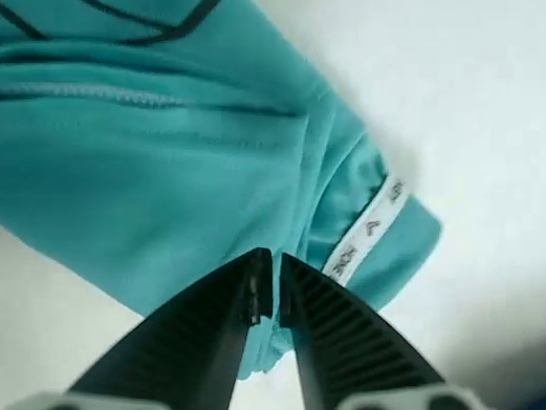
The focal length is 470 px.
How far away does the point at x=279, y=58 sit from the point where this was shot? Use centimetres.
About 16.2 cm

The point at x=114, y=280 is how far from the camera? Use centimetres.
About 18.1 cm

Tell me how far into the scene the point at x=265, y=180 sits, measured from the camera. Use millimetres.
About 171 mm

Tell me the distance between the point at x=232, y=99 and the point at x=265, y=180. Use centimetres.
About 3.1 cm

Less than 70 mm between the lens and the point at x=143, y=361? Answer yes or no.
No

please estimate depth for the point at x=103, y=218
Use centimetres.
About 17.5 cm

